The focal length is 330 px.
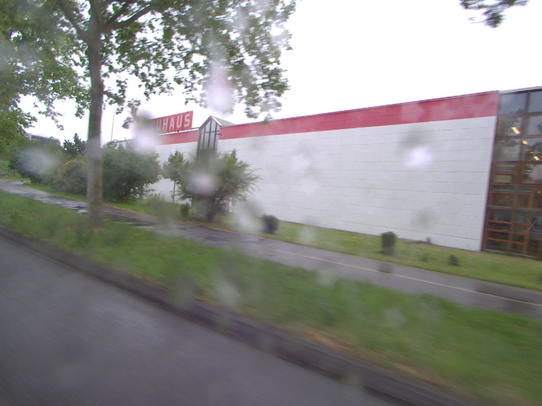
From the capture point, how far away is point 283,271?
791cm

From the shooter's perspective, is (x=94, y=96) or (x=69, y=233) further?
(x=94, y=96)

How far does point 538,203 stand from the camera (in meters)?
19.1

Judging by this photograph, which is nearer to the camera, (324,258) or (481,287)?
(481,287)

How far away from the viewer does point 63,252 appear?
713 cm

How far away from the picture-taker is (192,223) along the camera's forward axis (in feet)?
55.1

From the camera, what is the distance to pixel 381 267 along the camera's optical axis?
389 inches

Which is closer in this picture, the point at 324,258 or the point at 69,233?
the point at 69,233

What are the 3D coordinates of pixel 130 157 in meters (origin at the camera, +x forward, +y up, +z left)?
(23.13, 2.94, 9.45)

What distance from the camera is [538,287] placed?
8803 mm

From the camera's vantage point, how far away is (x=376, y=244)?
15.4 meters

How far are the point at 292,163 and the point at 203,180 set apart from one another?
12.5 meters

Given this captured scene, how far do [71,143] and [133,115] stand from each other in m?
61.1

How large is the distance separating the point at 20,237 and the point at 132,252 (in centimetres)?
277

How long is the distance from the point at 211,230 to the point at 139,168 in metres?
10.4

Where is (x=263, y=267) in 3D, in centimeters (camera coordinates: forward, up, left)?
(772, -144, 17)

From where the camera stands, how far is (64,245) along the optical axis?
7.73m

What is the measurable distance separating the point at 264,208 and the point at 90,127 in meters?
22.1

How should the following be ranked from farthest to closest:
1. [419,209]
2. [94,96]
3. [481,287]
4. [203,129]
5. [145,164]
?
[203,129], [145,164], [419,209], [94,96], [481,287]

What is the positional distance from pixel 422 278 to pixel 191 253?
6100 mm

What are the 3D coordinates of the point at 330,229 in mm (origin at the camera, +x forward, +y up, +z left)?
(24474, -1920, -4410)

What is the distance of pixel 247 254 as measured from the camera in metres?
9.21

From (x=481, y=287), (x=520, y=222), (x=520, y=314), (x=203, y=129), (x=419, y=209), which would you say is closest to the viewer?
(x=520, y=314)
